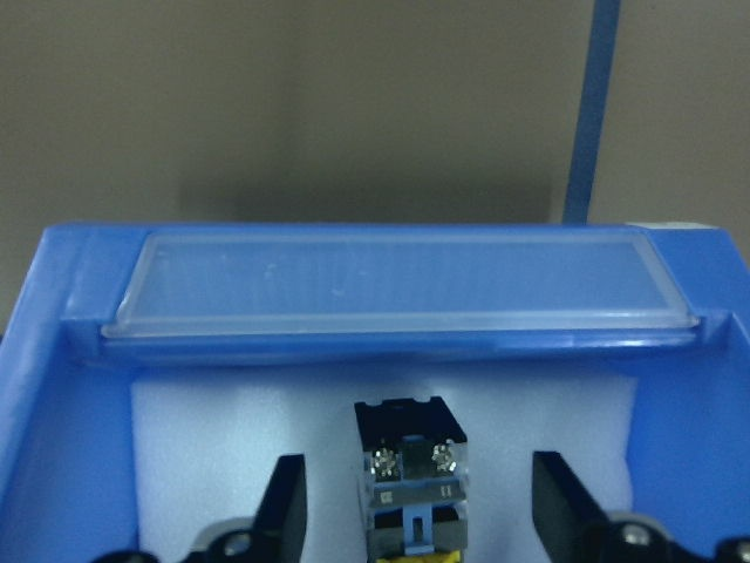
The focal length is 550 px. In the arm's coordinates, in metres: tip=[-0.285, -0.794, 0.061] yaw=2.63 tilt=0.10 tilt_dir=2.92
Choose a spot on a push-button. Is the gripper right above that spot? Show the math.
Push-button: pixel (410, 469)
Where the gripper would land: (417, 477)
Gap right in the picture: about -0.003 m
Gap up in the picture: about 0.004 m
Picture right, in the arm's axes = (cos(yaw), sin(yaw)) = (cos(2.63), sin(2.63)) = (-0.872, 0.490)
Picture up, in the arm's axes = (-sin(yaw), cos(yaw)) = (-0.490, -0.872)
Move = gap right * picture right + gap up * picture up = -0.003 * (-0.872, 0.490) + 0.004 * (-0.490, -0.872) = (0.001, -0.005) m
New position = tip + move = (-0.285, -0.794) + (0.001, -0.005) = (-0.284, -0.799) m
Distance to move = sqrt(0.001^2 + (-0.005)^2) = 0.005 m
Lined up (within 0.02 m)? 0.005 < 0.02, so yes
